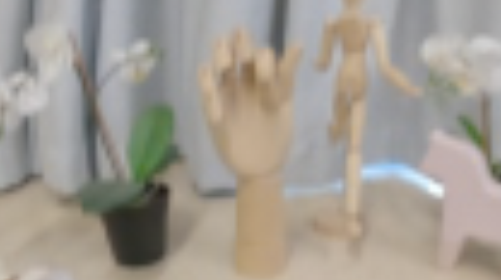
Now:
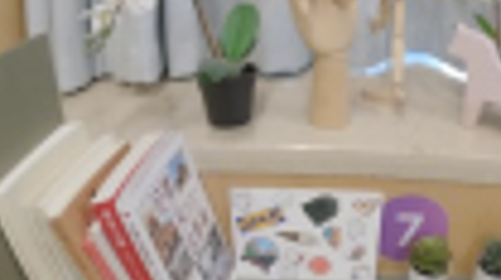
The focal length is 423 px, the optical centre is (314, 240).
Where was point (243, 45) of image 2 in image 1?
[154, 160]
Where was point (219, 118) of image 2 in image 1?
[122, 253]
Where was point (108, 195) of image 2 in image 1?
out of view
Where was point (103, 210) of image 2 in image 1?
out of view
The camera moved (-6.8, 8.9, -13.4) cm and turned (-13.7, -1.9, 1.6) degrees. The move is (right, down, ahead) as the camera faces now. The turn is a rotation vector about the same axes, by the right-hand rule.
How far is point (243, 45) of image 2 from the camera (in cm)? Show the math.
In image 1: (154, 160)
Lens distortion: too large to triangulate
Estimated depth ≈ 53.8 cm
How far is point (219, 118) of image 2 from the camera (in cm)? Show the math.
In image 1: (122, 253)
Lens distortion: too large to triangulate
Estimated depth ≈ 57.2 cm
